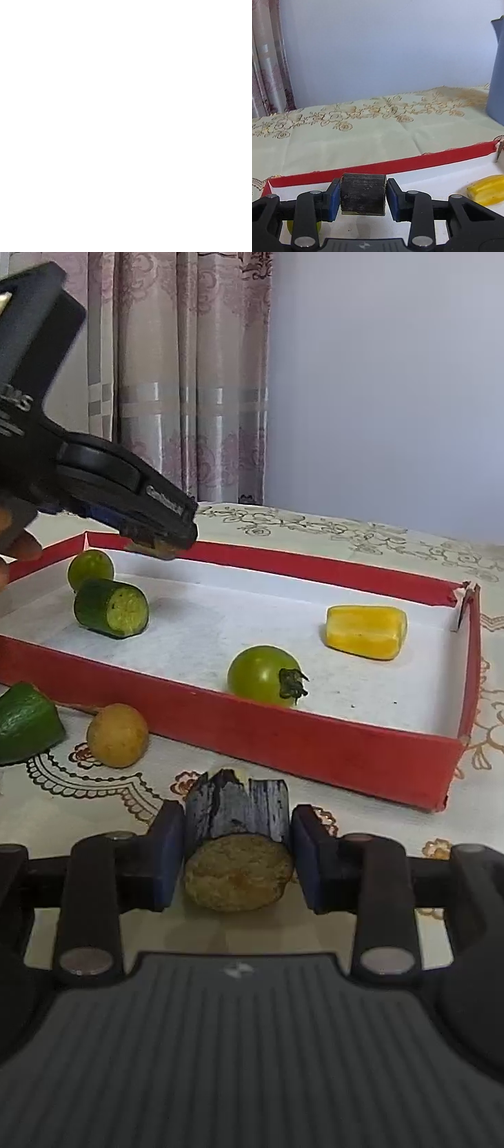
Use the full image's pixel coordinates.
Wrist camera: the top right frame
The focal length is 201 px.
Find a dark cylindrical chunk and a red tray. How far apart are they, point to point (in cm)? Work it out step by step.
Dark cylindrical chunk: at (362, 189), depth ≈ 13.5 cm
Red tray: at (419, 162), depth ≈ 23.0 cm
Offset in the image plane ≈ 6.6 cm
Depth offset = 23.0 − 13.5 = 9.5 cm
Straight-line distance = √(offset in the image plane² + depth offset²) = √(6.6² + 9.5²) = 11.6 cm
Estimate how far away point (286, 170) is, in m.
0.274
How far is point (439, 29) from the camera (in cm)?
79.8
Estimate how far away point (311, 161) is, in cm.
29.1
